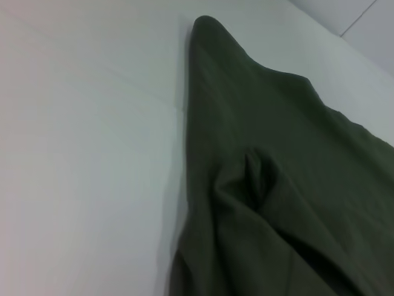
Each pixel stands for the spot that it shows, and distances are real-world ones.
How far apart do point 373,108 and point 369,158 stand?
0.718ft

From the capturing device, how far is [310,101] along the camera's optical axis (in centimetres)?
53.6

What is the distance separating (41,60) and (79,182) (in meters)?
0.094

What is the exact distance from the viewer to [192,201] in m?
0.271

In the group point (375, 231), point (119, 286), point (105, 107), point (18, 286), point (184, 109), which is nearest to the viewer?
point (18, 286)

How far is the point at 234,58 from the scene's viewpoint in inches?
18.50

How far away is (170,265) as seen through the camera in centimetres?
23.4

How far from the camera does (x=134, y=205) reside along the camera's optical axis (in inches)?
9.74

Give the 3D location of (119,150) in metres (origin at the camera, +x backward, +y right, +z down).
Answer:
(-0.270, -0.047, 0.001)

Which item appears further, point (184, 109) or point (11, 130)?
point (184, 109)

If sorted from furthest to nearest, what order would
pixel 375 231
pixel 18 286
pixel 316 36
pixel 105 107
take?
pixel 316 36 → pixel 375 231 → pixel 105 107 → pixel 18 286

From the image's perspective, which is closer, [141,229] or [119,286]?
[119,286]

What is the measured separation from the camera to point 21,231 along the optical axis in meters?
0.194

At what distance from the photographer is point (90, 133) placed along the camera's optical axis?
0.264m

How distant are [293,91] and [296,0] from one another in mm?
433

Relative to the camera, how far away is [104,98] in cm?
29.7

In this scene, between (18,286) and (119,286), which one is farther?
(119,286)

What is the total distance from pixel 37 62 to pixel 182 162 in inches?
4.38

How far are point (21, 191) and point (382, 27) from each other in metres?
0.910

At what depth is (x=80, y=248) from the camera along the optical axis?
0.207 meters

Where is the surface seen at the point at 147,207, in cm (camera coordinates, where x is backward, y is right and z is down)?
(-25.2, -2.8, 3.3)

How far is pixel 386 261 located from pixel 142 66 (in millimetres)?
260

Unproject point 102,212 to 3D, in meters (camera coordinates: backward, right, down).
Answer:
(-0.229, -0.048, 0.033)
